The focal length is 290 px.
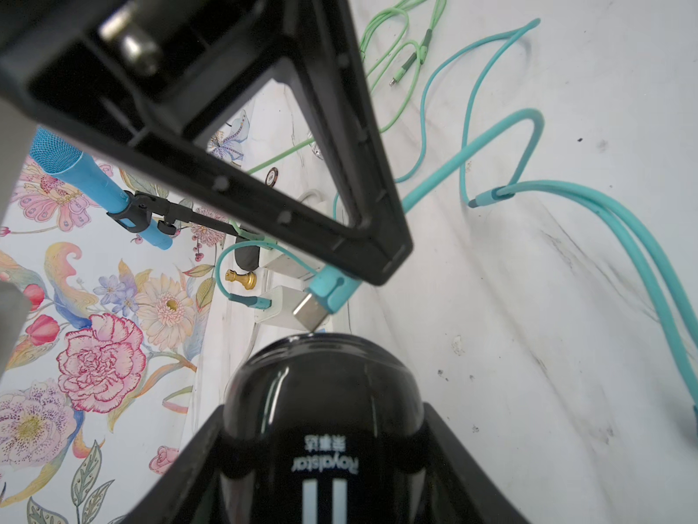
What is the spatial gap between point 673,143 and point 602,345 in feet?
0.364

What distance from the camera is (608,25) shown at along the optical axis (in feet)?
0.688

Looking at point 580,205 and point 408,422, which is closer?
point 408,422

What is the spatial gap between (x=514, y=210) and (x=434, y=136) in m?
0.110

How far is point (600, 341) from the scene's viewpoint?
0.177 meters

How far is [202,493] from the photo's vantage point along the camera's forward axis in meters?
0.070

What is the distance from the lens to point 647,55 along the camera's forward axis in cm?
19.2

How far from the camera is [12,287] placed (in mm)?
68

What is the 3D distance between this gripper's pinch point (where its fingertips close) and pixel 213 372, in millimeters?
493

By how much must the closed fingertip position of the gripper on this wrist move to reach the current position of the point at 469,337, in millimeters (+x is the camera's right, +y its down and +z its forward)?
(95, 3, 129)

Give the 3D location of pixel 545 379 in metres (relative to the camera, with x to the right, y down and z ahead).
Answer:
(0.117, 0.066, 0.189)

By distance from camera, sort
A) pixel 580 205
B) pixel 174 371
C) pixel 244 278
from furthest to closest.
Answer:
1. pixel 174 371
2. pixel 244 278
3. pixel 580 205

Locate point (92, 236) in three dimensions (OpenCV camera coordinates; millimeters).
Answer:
(-463, -42, 492)

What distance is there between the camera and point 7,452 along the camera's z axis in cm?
40.7

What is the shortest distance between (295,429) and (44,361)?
62.1 centimetres

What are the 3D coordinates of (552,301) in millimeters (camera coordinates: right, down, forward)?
(127, 23, 196)

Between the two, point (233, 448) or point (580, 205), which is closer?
point (233, 448)

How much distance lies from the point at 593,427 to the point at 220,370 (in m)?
0.482

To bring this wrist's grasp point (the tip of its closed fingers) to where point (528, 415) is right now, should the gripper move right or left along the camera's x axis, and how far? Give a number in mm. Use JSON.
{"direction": "right", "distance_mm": 116}

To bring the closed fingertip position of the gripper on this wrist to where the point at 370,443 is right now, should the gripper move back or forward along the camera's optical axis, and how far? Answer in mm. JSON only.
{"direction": "back", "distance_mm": 27}

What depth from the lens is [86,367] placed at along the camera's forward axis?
18.75 inches

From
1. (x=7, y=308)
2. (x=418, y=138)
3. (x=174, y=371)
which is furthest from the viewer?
(x=174, y=371)

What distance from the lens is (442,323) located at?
0.242 metres

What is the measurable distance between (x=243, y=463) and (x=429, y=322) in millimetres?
202

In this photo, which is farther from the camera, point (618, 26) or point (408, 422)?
point (618, 26)

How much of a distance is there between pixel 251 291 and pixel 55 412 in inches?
14.51

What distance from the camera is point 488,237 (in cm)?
23.2
